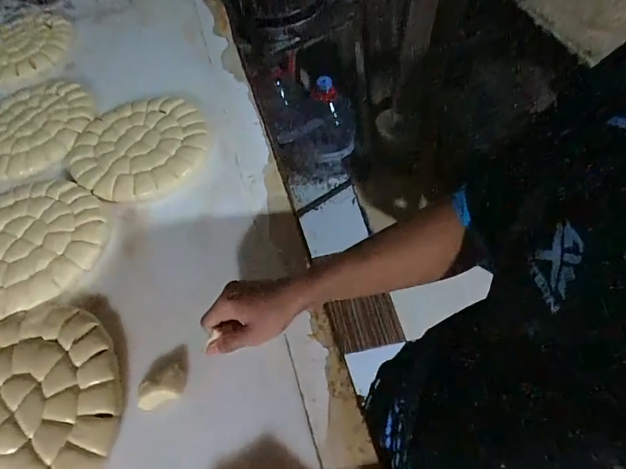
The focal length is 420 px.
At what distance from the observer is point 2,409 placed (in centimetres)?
51.4

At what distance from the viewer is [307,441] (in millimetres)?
505

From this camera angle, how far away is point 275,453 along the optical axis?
49.2 centimetres

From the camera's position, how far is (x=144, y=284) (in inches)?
24.51

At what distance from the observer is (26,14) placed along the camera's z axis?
3.401 ft

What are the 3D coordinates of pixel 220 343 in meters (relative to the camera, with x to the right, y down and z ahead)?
(-0.108, 0.127, 0.488)

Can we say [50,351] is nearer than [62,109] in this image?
Yes

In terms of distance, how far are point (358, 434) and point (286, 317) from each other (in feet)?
0.545

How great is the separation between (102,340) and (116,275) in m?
0.097

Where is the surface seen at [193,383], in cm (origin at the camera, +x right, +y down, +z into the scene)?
(-15.6, 19.4, 54.4)

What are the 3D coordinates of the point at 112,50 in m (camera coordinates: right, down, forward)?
(-0.672, -0.616, 1.350)

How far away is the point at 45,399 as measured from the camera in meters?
0.519

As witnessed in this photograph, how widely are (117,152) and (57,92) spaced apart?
0.830ft

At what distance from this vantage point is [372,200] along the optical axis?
175.2cm

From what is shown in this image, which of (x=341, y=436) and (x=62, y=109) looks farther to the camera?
(x=62, y=109)

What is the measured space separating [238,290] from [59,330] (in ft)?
0.938

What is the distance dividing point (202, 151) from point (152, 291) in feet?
0.910

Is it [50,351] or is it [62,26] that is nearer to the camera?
[50,351]

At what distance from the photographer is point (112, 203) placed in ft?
2.374

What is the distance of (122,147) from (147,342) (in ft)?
1.242

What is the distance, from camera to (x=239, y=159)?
764 mm

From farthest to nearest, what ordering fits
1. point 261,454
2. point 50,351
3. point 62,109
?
point 62,109, point 50,351, point 261,454

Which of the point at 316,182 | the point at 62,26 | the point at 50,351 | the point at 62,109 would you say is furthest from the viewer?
the point at 316,182
